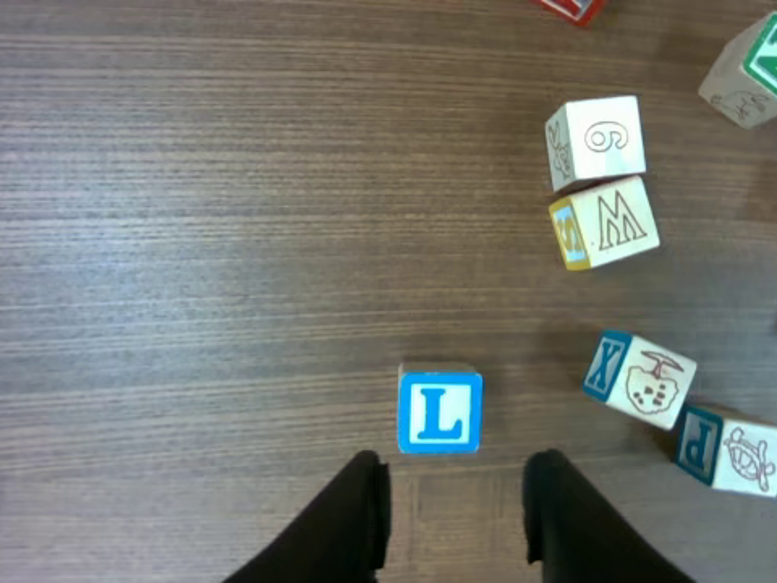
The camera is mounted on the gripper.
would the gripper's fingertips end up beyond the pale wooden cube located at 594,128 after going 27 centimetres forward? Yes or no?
Yes
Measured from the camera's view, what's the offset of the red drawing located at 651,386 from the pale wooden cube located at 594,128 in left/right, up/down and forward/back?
Right: 2.3 centimetres; down: 10.1 centimetres; forward: 0.3 centimetres
